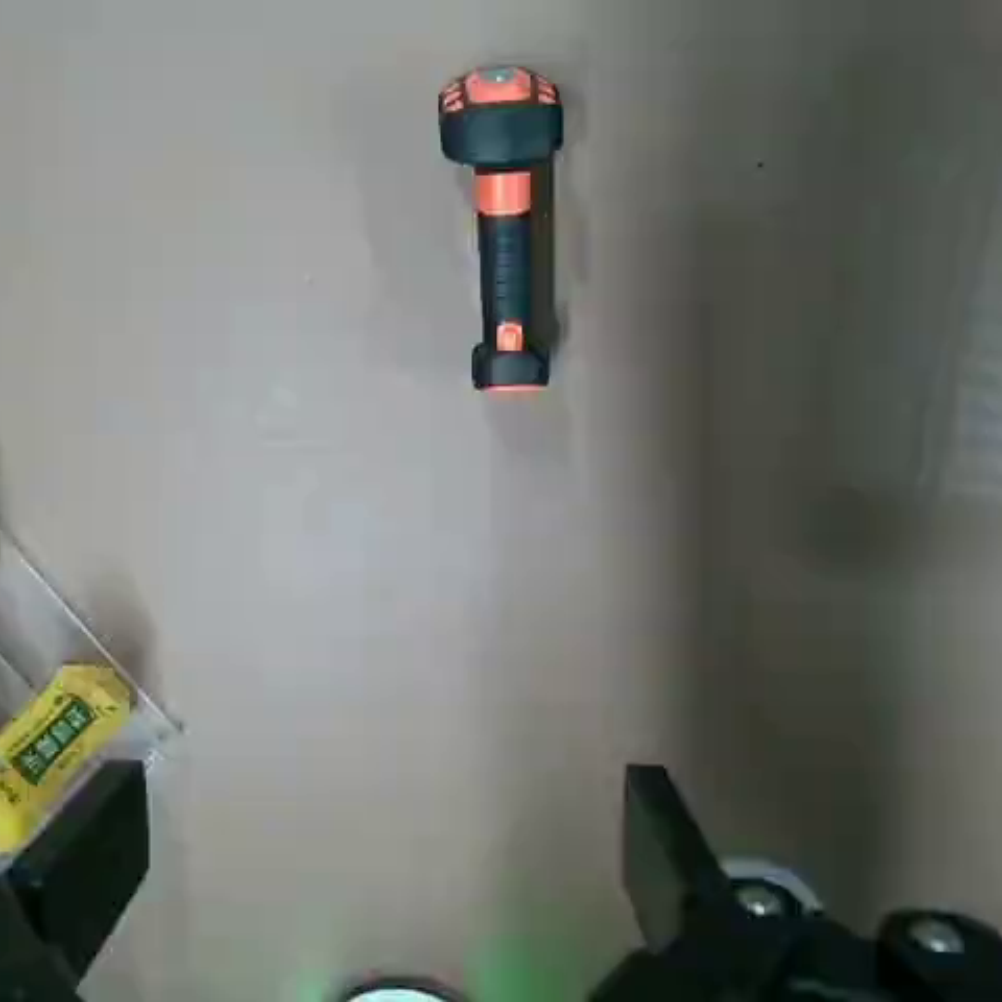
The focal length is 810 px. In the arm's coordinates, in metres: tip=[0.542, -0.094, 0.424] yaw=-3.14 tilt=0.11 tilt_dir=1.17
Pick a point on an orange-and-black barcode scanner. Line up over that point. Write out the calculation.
Orange-and-black barcode scanner: pixel (502, 120)
Spot straight below the gripper: (458, 447)
Error right in the image ≈ 0.026 m
Error up in the image ≈ 0.195 m
Image right, in the arm's axes = (cos(yaw), sin(yaw)) = (cos(-3.14), sin(-3.14)) = (-1.000, -0.002)
Image up, in the arm's axes = (-sin(yaw), cos(yaw)) = (0.002, -1.000)
Move = error right × image right + error up × image up = 0.026 × (-1.000, -0.002) + 0.195 × (0.002, -1.000) = (-0.026, -0.195) m
Target = tip + move = (0.542, -0.094) + (-0.026, -0.195) = (0.516, -0.289) m
Length of the move = √((-0.026)² + (-0.195)²) = 0.197 m
Lined up before the move (within 0.02 m)? 0.197 ≥ 0.02, so no
